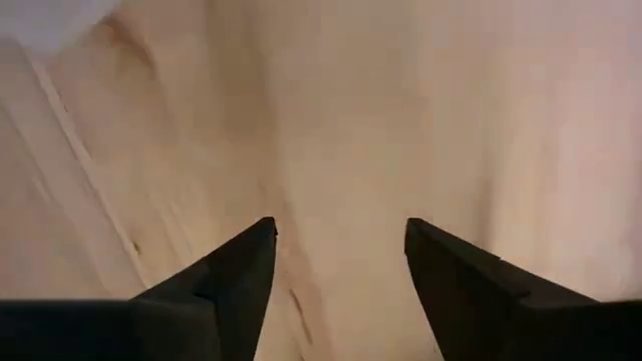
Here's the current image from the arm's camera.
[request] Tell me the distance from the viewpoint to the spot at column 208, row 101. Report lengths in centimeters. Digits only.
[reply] 15.0
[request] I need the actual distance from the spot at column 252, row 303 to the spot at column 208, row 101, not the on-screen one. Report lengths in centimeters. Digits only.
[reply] 10.4
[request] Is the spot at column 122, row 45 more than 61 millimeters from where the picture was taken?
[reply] Yes
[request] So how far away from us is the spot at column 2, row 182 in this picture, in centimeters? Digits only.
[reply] 14.5
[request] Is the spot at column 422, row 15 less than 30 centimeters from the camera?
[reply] Yes
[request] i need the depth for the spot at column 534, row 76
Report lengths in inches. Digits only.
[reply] 7.2
